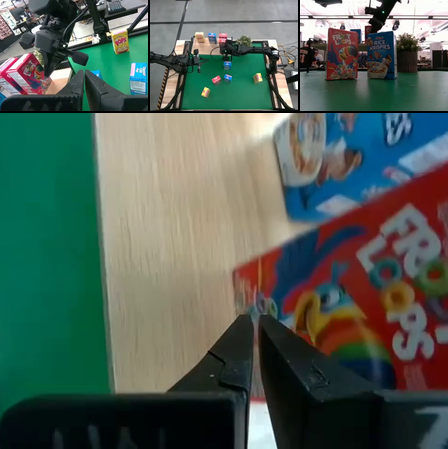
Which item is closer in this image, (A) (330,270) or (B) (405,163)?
(A) (330,270)

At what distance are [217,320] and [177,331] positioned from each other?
0.02 metres

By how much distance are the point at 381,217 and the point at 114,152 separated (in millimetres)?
129

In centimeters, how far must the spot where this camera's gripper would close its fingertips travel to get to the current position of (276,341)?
2.6

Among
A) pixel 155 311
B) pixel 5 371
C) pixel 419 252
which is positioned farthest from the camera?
pixel 5 371

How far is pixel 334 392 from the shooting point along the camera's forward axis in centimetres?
5.7

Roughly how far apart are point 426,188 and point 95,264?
0.848 feet

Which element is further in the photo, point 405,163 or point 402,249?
point 405,163

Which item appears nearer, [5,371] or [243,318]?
[243,318]

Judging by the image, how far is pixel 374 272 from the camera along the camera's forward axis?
0.10 metres

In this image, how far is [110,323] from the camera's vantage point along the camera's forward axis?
134 mm

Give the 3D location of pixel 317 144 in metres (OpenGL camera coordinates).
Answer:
(0.058, 0.085, -0.187)

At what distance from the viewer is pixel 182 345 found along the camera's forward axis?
0.489 feet

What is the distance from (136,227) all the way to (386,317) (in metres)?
0.12

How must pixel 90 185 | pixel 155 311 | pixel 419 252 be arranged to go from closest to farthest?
pixel 419 252 < pixel 155 311 < pixel 90 185

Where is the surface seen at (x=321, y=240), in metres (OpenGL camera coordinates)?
(0.040, 0.016, -0.123)

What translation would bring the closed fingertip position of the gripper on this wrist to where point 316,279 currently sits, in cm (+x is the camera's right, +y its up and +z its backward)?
(2.5, 1.9, -1.6)

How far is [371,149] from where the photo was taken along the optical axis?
6.24 inches

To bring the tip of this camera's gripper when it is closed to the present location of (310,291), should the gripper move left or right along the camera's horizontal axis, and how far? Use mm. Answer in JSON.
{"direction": "right", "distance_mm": 23}

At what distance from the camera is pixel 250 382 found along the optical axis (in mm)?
70

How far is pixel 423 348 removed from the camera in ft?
0.30

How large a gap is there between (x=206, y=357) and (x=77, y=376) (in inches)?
8.59

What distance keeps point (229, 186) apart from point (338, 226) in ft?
0.30

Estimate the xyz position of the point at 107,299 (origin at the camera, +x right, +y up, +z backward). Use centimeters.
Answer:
(-5.2, -0.9, -13.7)

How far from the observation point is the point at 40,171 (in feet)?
0.89

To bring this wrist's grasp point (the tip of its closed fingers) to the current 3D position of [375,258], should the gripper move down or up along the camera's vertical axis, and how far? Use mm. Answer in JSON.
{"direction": "up", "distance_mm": 26}

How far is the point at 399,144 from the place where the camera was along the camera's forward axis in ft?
0.48
